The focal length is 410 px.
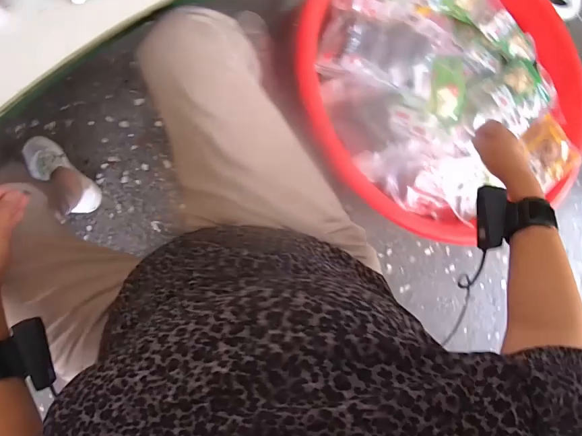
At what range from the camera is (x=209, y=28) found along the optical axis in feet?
1.29

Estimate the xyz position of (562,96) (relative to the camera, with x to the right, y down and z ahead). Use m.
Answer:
(0.593, -0.275, 0.732)

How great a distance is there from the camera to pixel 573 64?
0.70 m

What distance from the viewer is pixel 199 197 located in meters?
0.44

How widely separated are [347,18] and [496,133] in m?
0.38

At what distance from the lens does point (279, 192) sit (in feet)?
1.33

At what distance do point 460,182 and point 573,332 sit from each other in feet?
1.48

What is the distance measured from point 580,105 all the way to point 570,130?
67 millimetres

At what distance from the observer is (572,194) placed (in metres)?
0.93

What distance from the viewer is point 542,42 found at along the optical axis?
28.72 inches

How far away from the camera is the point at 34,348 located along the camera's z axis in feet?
1.10

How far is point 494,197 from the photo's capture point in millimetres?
414

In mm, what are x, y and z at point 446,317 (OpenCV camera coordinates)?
(369, 230, 905)

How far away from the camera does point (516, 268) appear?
0.39m

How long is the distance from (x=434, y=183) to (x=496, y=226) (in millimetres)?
311

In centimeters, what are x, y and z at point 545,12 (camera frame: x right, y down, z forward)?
(55.0, -45.4, 68.8)
